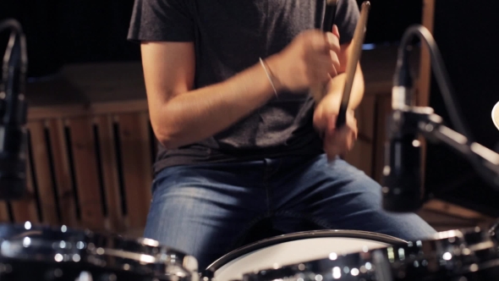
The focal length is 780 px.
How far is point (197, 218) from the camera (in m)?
1.337
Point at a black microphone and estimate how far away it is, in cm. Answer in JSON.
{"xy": [402, 146], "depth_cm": 95.9}
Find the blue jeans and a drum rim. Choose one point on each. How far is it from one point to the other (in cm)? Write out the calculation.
Blue jeans: at (269, 198), depth ~ 140.4 cm
Drum rim: at (303, 236), depth ~ 122.5 cm
Gap across the image ~ 6.7 cm
Depth gap = 140.4 - 122.5 = 17.9 cm
Distance = sqrt(gap across the image**2 + depth gap**2) = sqrt(6.7**2 + 17.9**2) = 19.1 cm
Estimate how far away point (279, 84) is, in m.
1.255
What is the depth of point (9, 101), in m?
0.942
